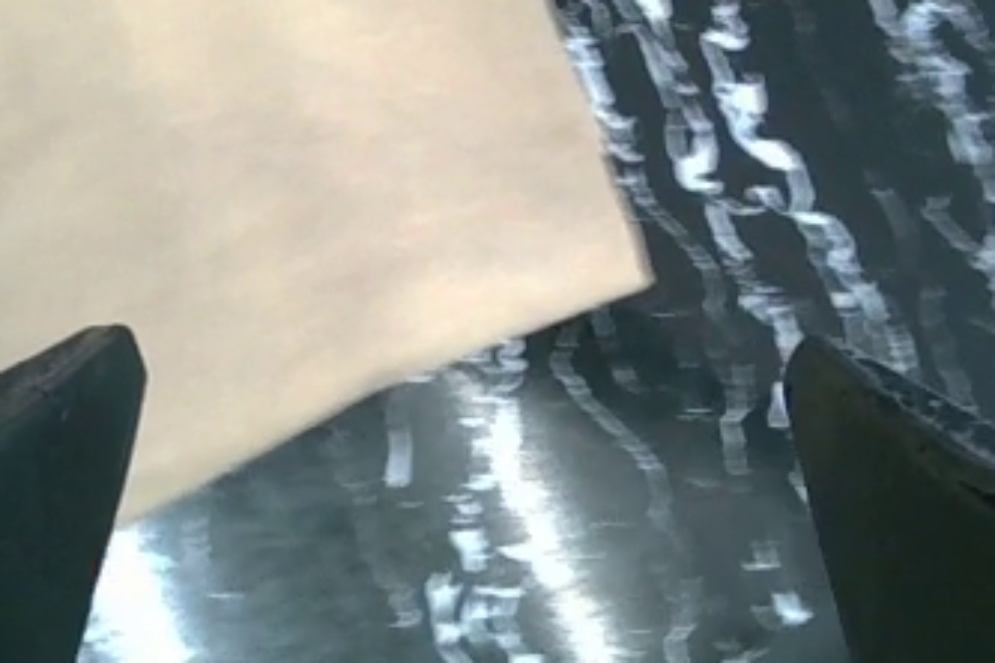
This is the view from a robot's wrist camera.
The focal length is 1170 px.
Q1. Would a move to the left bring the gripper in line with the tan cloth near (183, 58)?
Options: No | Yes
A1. Yes

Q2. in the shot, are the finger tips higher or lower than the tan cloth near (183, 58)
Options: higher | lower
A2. lower

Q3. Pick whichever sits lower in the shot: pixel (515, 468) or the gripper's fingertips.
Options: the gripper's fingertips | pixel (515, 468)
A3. pixel (515, 468)

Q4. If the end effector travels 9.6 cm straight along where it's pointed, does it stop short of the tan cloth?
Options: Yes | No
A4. Yes

